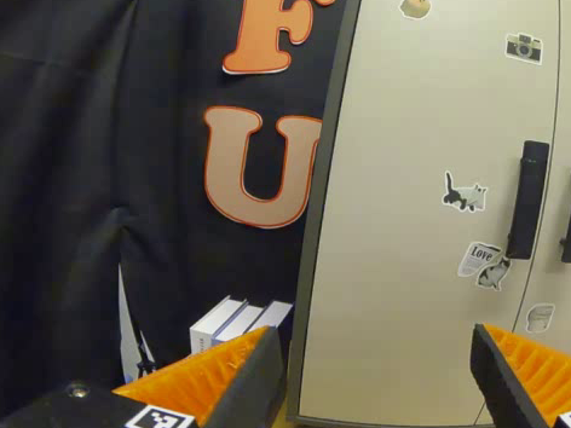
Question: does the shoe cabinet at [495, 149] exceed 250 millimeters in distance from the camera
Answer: Yes.

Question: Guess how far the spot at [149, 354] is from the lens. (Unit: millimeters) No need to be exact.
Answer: 1256 millimeters.

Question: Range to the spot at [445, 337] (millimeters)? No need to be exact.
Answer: 444 millimeters.

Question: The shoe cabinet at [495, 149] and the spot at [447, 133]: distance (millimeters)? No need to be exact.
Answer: 62 millimeters.

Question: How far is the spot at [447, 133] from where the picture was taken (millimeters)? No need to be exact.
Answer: 396 millimeters.

